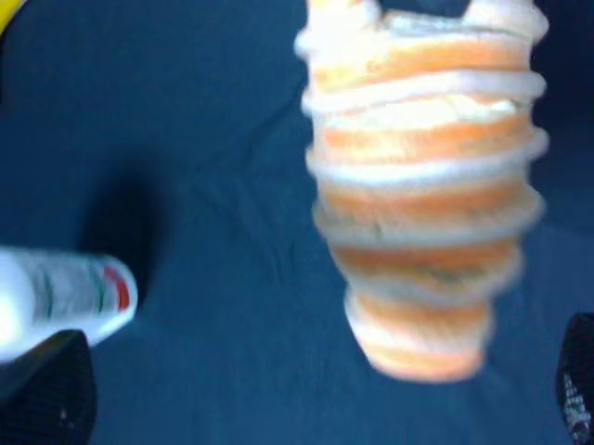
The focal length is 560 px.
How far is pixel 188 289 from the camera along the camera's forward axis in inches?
14.36

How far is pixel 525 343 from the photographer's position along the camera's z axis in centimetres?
31.3

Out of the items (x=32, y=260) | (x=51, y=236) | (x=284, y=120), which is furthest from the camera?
(x=51, y=236)

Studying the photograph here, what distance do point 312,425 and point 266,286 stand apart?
87 millimetres

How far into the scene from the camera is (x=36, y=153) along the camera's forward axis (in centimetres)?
40.1

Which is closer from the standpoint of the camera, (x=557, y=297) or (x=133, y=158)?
(x=557, y=297)

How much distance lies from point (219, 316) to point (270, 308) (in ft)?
0.112

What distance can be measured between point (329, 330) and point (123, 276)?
0.433ft

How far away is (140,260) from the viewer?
14.75 inches

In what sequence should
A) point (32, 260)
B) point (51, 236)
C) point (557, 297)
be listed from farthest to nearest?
point (51, 236) → point (557, 297) → point (32, 260)

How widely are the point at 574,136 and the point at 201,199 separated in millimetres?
224

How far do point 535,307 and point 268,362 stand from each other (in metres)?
0.158

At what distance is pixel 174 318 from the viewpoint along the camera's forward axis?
365mm

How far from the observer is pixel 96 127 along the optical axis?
1.284 feet

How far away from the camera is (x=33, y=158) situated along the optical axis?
15.79 inches

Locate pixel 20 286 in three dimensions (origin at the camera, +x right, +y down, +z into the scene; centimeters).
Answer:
(-12.6, 3.1, 26.2)

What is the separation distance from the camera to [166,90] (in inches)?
14.97

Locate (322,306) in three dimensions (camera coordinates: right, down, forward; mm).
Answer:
(16, 53, 342)

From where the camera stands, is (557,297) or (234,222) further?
(234,222)

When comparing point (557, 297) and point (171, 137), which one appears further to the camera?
point (171, 137)

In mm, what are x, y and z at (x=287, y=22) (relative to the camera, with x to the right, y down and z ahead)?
(-6, -126, 362)

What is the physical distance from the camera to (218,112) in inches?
14.53

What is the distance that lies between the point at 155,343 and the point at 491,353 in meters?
0.206
